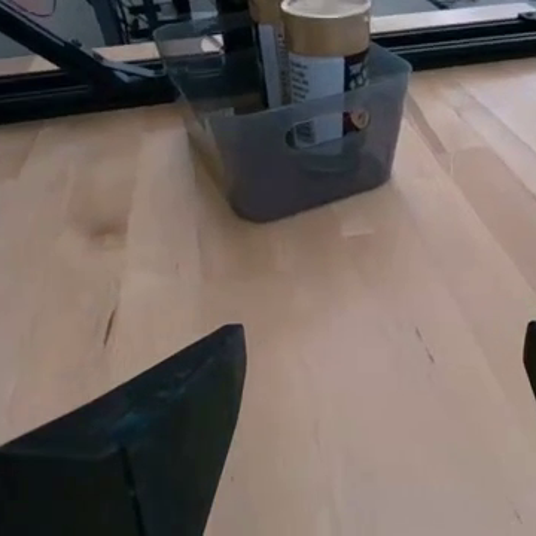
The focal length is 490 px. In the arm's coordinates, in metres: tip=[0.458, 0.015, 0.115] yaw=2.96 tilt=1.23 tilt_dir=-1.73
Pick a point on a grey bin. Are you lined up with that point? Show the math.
Grey bin: at (280, 179)
Where the gripper would land if it went straight down: below the picture
Offset right in the picture ≈ -0.054 m
Offset up in the picture ≈ 0.209 m
Picture right, in the arm's axes = (cos(yaw), sin(yaw)) = (cos(2.96), sin(2.96)) = (-0.984, 0.181)
Picture up, in the arm's axes = (-sin(yaw), cos(yaw)) = (-0.181, -0.984)
Move = offset right × picture right + offset up × picture up = -0.054 × (-0.984, 0.181) + 0.209 × (-0.181, -0.984) = (0.015, -0.215) m
Target = tip + move = (0.458, 0.015) + (0.015, -0.215) = (0.473, -0.200) m
Distance to move = √(0.015² + (-0.215)²) = 0.216 m
Lined up (within 0.02 m)? 0.216 ≥ 0.02, so no
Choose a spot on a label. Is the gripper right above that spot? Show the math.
Label: at (323, 76)
Where the gripper would land if it went straight down: below the picture
Offset right in the picture ≈ -0.023 m
Offset up in the picture ≈ 0.254 m
Picture right, in the arm's axes = (cos(yaw), sin(yaw)) = (cos(2.96), sin(2.96)) = (-0.984, 0.181)
Picture up, in the arm's axes = (-sin(yaw), cos(yaw)) = (-0.181, -0.984)
Move = offset right × picture right + offset up × picture up = -0.023 × (-0.984, 0.181) + 0.254 × (-0.181, -0.984) = (-0.023, -0.254) m
Target = tip + move = (0.458, 0.015) + (-0.023, -0.254) = (0.435, -0.239) m
Distance to move = √((-0.023)² + (-0.254)²) = 0.255 m
Lined up (within 0.02 m)? 0.255 ≥ 0.02, so no
